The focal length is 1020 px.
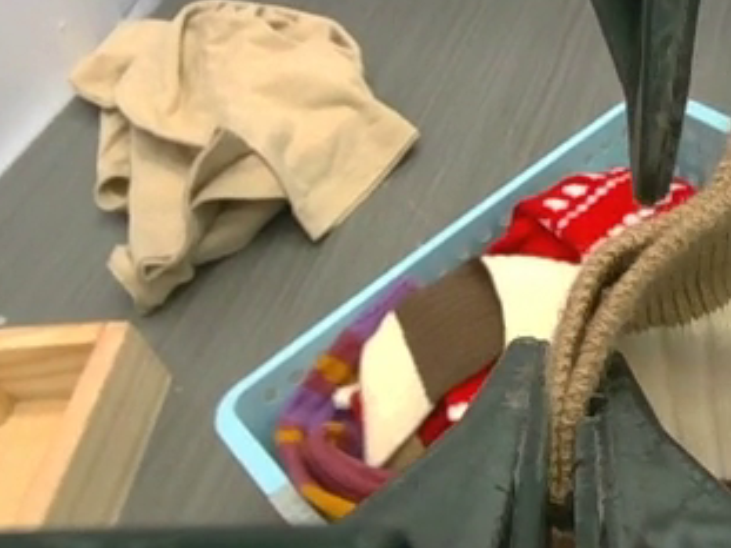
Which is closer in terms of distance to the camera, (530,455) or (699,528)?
(699,528)

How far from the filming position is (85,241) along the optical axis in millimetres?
754

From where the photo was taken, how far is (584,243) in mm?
454

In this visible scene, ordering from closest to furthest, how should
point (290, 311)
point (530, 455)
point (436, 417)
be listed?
point (530, 455) < point (436, 417) < point (290, 311)

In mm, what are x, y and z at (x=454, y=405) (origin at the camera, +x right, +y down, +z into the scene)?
(39, 55, 427)

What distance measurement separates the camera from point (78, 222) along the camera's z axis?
772mm

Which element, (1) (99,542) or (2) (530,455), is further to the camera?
(2) (530,455)

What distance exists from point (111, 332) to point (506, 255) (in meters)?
0.235

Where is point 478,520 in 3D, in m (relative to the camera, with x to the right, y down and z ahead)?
(0.009, 0.020, 0.081)

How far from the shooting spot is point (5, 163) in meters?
0.862

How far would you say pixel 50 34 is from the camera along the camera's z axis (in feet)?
2.996

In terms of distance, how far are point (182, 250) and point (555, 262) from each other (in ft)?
0.886

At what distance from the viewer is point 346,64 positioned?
731mm

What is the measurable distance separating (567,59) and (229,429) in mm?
403

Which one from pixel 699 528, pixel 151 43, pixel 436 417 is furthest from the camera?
pixel 151 43

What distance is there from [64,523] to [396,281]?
0.652 feet

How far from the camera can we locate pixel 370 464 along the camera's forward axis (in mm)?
451

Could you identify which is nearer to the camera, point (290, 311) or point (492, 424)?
point (492, 424)

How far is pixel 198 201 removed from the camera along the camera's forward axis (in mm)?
649

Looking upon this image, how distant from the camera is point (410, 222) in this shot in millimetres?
663

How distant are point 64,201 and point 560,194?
1.437ft

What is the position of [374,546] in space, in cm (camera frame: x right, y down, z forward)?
(0.1, 1.0, 3.9)

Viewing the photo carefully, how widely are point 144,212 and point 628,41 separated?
550mm
